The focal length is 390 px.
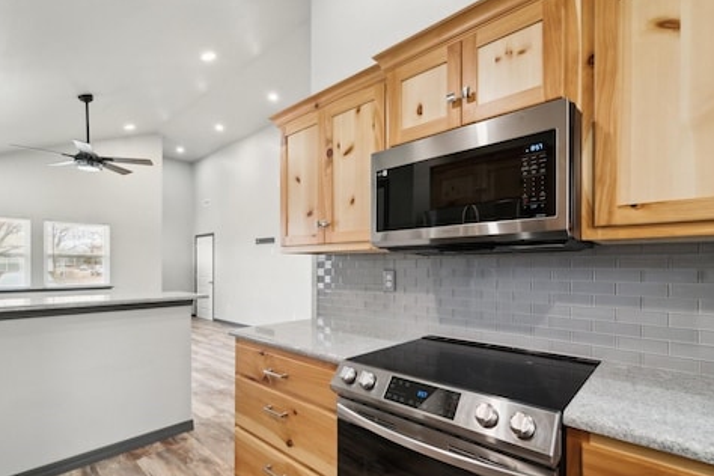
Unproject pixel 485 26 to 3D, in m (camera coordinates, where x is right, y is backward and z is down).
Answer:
(0.49, -1.49, -0.78)

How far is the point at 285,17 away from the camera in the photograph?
12.4 feet

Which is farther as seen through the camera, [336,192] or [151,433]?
[151,433]

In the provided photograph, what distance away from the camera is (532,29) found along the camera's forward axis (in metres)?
1.36

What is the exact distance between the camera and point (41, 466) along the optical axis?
93.5 inches

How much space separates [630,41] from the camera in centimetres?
116

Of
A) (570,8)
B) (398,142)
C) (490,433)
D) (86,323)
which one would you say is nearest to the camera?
(490,433)

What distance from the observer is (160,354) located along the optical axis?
2917 mm

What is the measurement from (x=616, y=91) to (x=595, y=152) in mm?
185

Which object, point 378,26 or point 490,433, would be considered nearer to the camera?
point 490,433

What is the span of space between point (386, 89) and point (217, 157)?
300 inches

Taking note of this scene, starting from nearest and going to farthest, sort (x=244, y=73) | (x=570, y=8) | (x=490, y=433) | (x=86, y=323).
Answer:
(x=490, y=433) → (x=570, y=8) → (x=86, y=323) → (x=244, y=73)

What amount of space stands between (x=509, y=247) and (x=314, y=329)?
120cm

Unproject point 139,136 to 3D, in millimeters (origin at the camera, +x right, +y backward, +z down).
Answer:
(-3884, -7398, -1788)

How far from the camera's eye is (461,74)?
5.11 ft

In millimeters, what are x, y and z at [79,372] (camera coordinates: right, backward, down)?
(-1801, -2578, 890)

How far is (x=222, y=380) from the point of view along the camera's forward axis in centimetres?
433

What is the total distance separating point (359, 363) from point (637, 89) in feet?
4.10

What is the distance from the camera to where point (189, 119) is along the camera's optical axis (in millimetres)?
6769

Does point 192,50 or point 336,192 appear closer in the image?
point 336,192

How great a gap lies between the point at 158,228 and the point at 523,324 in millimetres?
7260

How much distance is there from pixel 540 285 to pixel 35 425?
9.80 feet

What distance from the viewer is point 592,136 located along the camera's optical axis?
1209 mm
